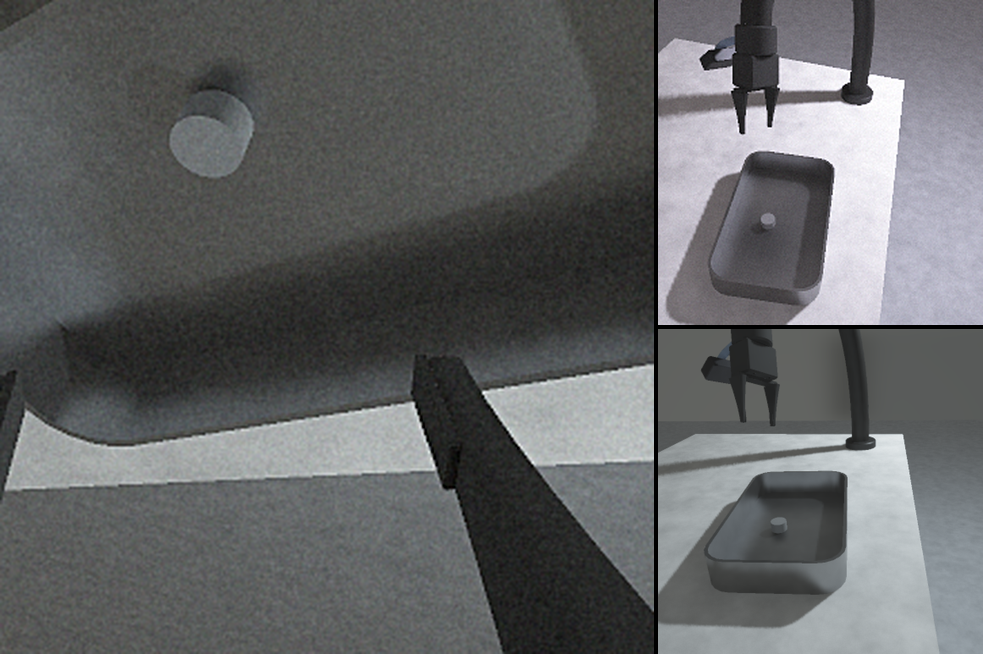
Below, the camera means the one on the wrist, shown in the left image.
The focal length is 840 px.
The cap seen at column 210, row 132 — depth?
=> roughly 276 millimetres
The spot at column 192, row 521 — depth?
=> roughly 2432 millimetres
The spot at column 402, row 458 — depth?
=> roughly 439 millimetres
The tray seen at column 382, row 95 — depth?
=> roughly 273 millimetres
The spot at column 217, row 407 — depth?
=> roughly 366 millimetres
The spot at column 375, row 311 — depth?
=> roughly 353 millimetres
